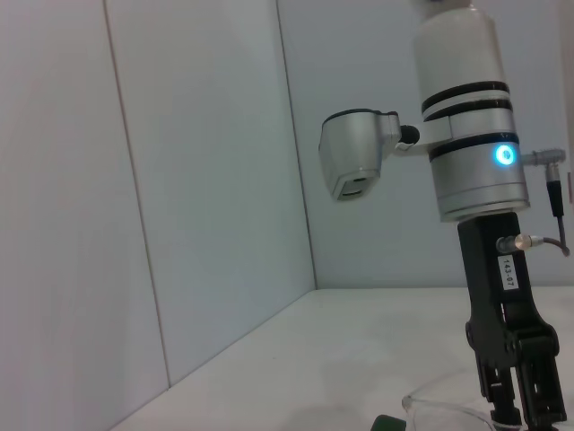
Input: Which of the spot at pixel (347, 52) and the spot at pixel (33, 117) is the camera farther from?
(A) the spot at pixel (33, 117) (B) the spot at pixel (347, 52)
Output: B
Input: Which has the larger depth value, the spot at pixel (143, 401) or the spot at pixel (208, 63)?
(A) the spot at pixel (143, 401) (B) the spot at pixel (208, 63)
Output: B
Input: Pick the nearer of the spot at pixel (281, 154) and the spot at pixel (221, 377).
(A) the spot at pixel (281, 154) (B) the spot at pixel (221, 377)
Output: B
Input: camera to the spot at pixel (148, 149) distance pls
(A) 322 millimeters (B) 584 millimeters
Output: B
